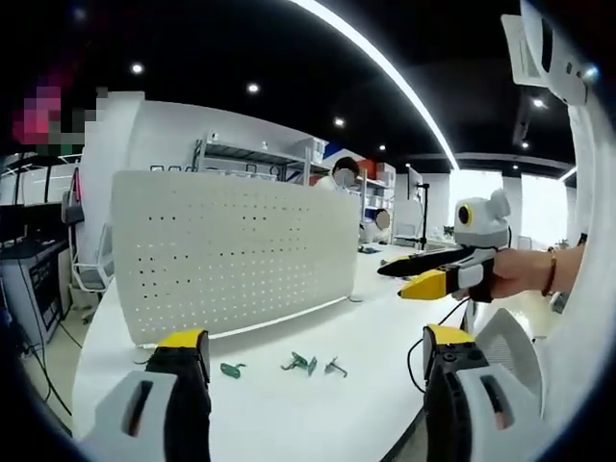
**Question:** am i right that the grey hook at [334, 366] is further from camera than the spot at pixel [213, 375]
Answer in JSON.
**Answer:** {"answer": true}

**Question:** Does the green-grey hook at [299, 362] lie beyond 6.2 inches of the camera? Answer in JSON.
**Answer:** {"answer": true}

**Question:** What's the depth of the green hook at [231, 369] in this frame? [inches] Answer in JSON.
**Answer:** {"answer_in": 11.4}

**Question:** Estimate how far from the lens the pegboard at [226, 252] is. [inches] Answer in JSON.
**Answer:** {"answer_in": 16.1}

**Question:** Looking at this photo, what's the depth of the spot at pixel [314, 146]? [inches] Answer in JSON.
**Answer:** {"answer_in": 116.0}

